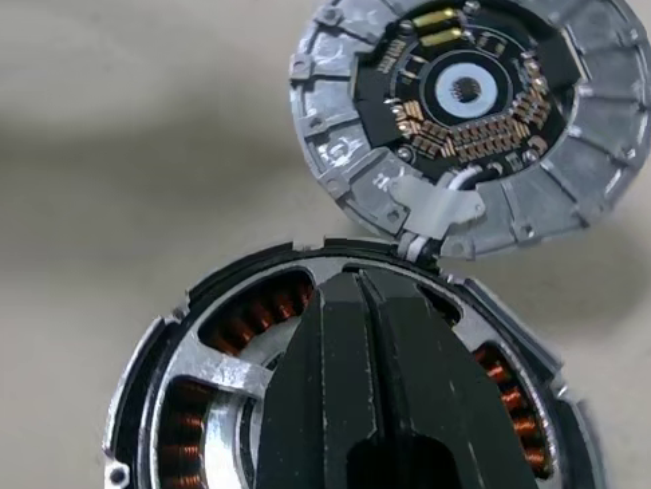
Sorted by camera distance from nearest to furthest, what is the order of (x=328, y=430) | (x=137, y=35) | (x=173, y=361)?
(x=328, y=430), (x=173, y=361), (x=137, y=35)

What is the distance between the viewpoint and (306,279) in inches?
4.63

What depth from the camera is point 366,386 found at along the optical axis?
0.067 metres

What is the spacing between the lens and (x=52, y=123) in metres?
0.181

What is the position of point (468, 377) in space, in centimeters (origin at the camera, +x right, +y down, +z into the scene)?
(1.9, 1.7, 7.1)

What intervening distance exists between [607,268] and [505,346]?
0.094m

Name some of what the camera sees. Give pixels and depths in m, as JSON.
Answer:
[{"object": "spoked rotor", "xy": [227, 410], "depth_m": 0.104}, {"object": "motor housing", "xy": [232, 371], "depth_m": 0.101}, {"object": "lid", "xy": [478, 93], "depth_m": 0.139}]

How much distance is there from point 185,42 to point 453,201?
0.154m

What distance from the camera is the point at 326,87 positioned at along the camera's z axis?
137mm

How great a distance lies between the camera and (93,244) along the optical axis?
0.498 feet

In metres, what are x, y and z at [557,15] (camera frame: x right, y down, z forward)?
(0.060, -0.059, 0.137)

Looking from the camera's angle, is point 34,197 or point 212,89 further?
point 212,89

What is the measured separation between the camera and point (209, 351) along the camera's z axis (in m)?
0.103

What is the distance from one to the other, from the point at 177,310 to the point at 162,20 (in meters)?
0.177

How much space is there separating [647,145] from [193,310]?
11.6 centimetres

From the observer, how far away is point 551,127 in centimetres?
13.7

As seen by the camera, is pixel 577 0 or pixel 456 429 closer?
pixel 456 429

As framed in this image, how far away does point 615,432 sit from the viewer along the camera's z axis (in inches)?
5.68
